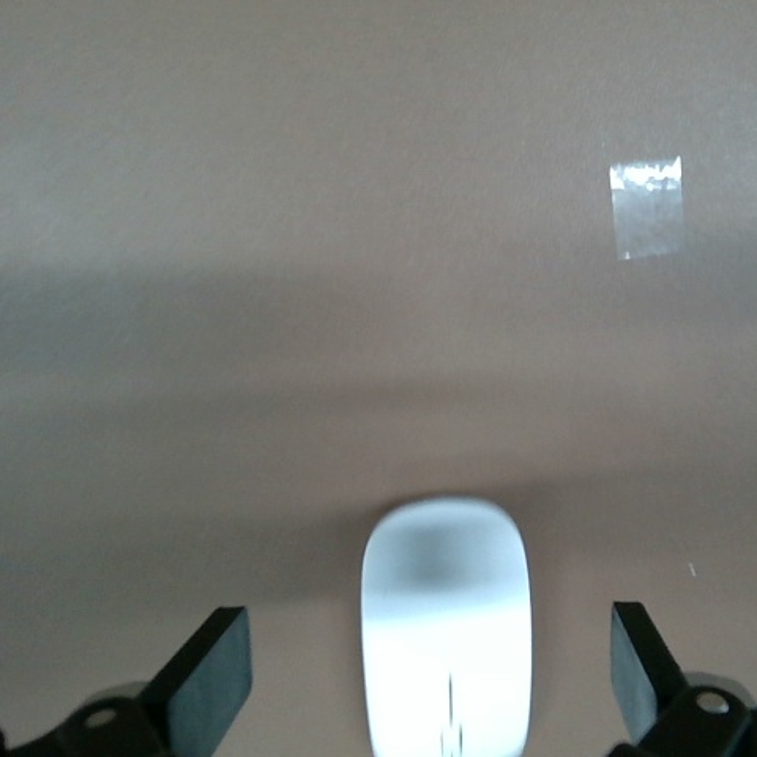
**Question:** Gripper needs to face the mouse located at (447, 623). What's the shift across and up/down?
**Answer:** right 0.2 cm, down 2.5 cm

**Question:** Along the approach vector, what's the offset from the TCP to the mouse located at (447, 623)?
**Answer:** 4.6 cm

